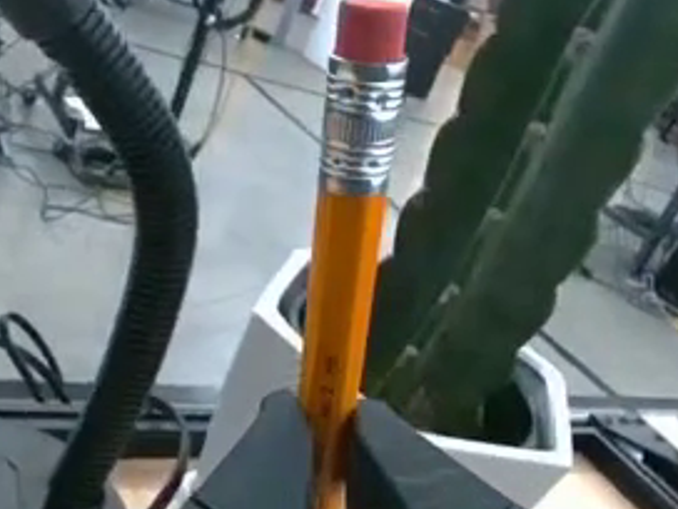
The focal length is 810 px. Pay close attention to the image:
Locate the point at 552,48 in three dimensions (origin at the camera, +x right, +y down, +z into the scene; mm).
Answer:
(68, -66, 272)

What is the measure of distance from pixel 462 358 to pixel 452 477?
239 millimetres

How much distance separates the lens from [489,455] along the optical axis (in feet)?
0.910

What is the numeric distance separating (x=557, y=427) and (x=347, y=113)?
0.819ft

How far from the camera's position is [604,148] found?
0.935 ft

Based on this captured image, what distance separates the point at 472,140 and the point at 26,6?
15.7cm

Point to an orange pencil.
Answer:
(327, 263)

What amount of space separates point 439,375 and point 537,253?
0.061 meters

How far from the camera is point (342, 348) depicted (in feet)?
0.311

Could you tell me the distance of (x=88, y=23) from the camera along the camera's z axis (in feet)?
0.759

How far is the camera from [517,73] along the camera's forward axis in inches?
10.98

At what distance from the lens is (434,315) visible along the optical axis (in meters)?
0.314

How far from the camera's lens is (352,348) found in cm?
9.5

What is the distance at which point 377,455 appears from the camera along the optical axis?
85mm

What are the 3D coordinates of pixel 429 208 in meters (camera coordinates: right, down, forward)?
(0.033, -0.017, 0.313)
